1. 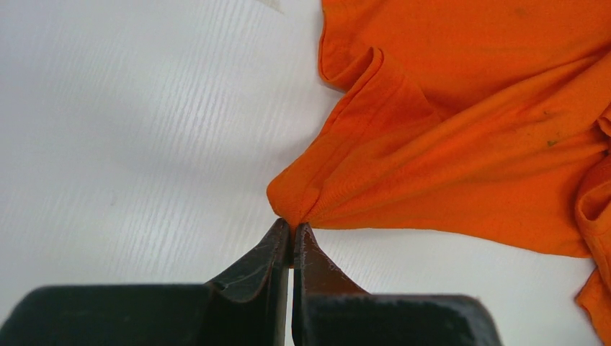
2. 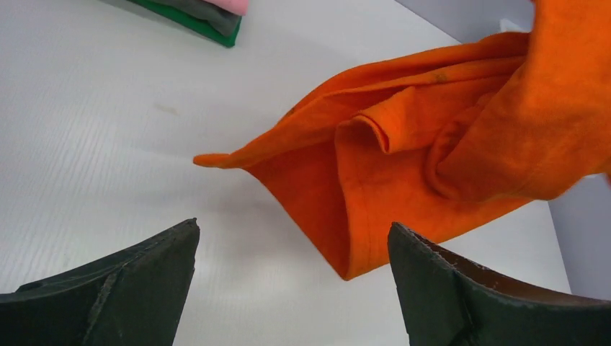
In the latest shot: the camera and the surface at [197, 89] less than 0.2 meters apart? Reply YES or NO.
NO.

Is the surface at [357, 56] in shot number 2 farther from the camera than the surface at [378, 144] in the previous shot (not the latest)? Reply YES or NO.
YES.

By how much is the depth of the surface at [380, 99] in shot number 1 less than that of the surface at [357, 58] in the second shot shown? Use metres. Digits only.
0.317

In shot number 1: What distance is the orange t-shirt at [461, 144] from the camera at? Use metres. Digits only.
0.225

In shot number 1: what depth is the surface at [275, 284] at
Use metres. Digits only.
0.080

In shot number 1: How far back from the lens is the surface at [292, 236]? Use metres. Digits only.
0.126

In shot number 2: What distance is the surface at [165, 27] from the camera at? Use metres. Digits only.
0.368

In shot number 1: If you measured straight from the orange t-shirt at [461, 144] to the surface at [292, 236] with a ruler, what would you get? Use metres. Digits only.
0.161

